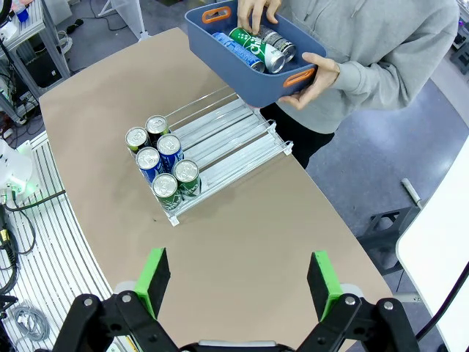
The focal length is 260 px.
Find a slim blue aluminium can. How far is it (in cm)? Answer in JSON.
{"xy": [168, 146], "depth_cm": 54.7}
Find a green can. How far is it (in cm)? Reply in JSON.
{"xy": [186, 170], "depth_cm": 53.2}
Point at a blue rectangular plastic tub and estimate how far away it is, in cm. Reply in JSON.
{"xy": [259, 89], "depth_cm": 44.8}
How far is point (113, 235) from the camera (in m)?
0.61
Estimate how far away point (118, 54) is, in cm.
81.6
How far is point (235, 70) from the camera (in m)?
0.46
